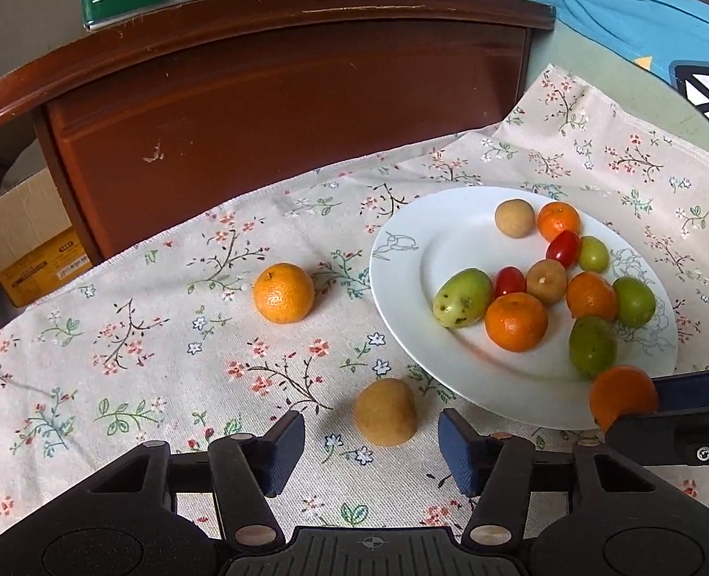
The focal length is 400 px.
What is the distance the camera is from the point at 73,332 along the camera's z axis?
219 millimetres

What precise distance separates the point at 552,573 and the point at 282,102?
0.982 ft

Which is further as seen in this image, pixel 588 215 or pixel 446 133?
pixel 446 133

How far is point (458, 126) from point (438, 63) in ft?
0.262

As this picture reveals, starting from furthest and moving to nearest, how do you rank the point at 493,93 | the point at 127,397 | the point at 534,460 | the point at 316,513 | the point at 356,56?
the point at 493,93 → the point at 356,56 → the point at 127,397 → the point at 316,513 → the point at 534,460

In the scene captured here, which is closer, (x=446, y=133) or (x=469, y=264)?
(x=469, y=264)

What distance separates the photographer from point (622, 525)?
0.159ft

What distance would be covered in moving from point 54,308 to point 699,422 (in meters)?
0.349

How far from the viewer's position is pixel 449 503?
0.482ft

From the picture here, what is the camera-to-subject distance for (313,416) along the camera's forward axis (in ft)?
0.594

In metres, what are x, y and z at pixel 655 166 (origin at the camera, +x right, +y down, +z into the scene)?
(0.281, -0.123, 0.289)

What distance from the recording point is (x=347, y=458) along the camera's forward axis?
0.541 feet

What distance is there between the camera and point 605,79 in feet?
0.996

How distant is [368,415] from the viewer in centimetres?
16.0

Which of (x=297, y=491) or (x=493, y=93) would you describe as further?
(x=493, y=93)

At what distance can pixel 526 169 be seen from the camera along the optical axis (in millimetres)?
355

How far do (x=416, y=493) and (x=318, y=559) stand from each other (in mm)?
116

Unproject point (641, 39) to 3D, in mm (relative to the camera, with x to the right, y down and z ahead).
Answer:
(259, -241, 247)

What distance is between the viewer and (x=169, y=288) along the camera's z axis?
0.242 m

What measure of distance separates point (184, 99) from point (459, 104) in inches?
10.06

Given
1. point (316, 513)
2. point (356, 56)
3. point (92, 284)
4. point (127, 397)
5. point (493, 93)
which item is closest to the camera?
point (316, 513)

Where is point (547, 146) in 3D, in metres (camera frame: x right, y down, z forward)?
(0.208, -0.160, 0.384)

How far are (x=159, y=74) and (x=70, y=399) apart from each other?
20.3 centimetres
